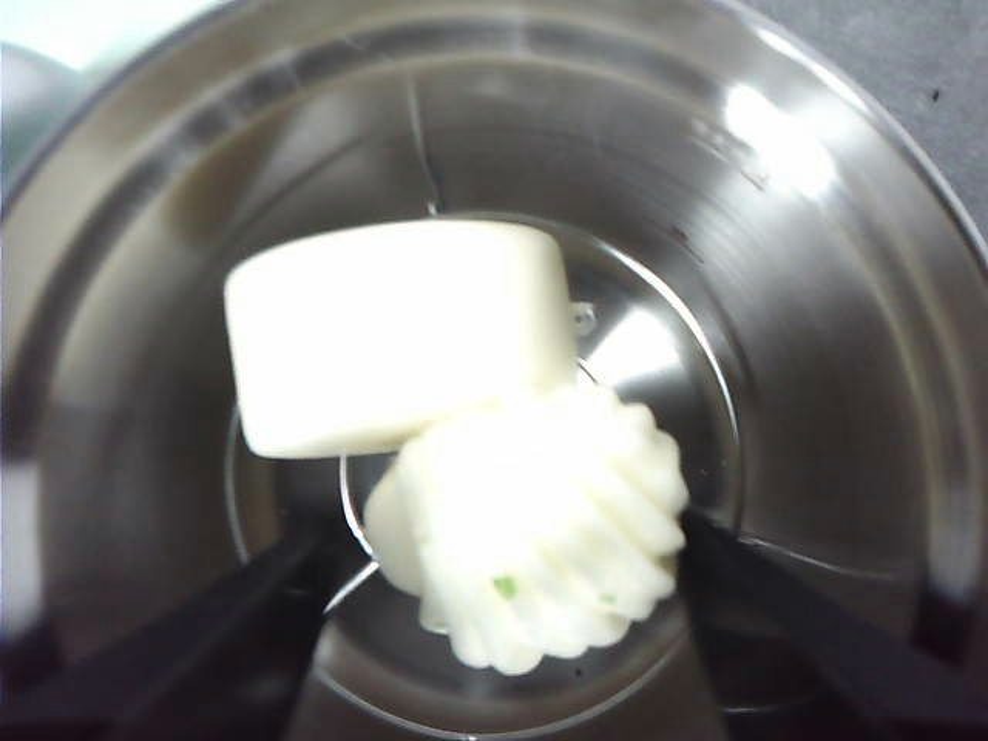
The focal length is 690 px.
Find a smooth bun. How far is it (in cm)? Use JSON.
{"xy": [392, 332], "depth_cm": 10.5}
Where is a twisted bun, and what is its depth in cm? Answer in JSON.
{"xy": [531, 525], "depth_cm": 9.7}
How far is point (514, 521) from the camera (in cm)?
9.7
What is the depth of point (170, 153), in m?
0.11
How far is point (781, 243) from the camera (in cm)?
11.4
